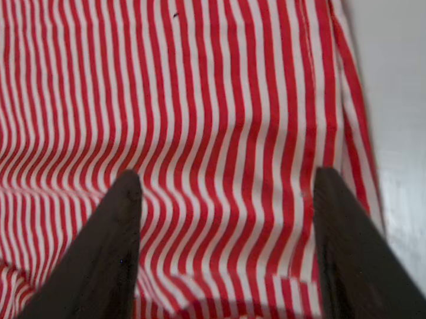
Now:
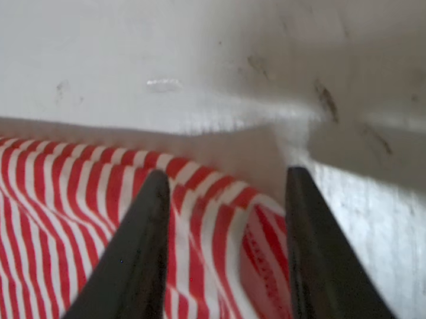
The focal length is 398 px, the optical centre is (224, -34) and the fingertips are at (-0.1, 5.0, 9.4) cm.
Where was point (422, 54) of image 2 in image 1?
out of view
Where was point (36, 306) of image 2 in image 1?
[110, 33]
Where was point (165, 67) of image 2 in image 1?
out of view
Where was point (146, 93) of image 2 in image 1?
out of view
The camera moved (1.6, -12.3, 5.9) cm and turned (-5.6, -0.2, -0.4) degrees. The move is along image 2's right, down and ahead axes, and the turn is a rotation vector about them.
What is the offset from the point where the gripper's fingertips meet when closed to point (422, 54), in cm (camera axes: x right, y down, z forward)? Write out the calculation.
In image 1: out of view, so can't triangulate
Depth: about 8.8 cm
Right of the camera: about 4.3 cm
Down from the camera: about 1.8 cm
Offset = (right, down, depth) - fingertips = (4.3, 1.8, 8.8) - (-0.1, 5.0, 9.4) = (4.4, -3.2, -0.6) cm
If I closed now, would that point be between the fingertips? no
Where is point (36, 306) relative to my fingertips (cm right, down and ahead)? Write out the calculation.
In image 1: (110, 33)
Lens distortion: small
Without the rotation = (110, 33) rotated by (5.6, 0.2, 0.4) degrees = (112, -7)
Disparity in y = -7 - 306 = -313 px
Pixels from centre = -7 - (-34) = 27 px
Depth = (focal length * move down - pixels from centre * move ahead) / disparity = (398 * (-12.3) - 27 * 5.9) / (-313) = (-4895.4 - 159.3) / (-313) = -5054.7 / (-313) = 16.1 cm
Right of the camera: about -7.7 cm
Down from the camera: about 12.9 cm
Offset = (right, down, depth) - fingertips = (-7.7, 12.9, 16.1) - (-0.1, 5.0, 9.4) = (-7.6, 7.9, 6.7) cm
If I closed now, would that point be between the fingertips? no
